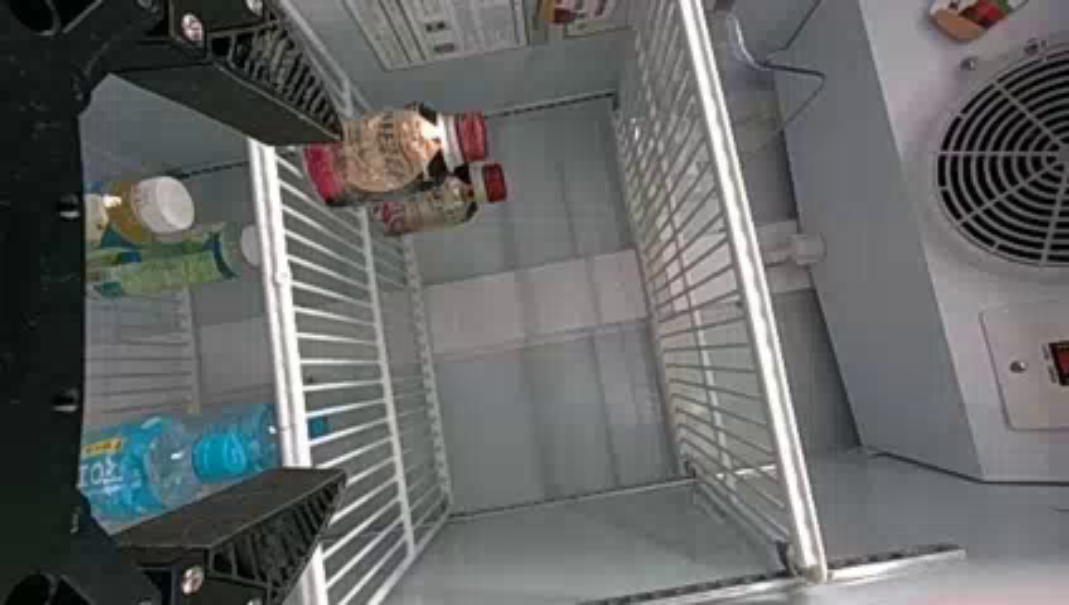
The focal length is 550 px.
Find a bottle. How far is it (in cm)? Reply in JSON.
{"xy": [407, 144], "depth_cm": 38.3}
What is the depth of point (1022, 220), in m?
0.415
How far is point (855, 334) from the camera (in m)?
0.576
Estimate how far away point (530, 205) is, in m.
0.679
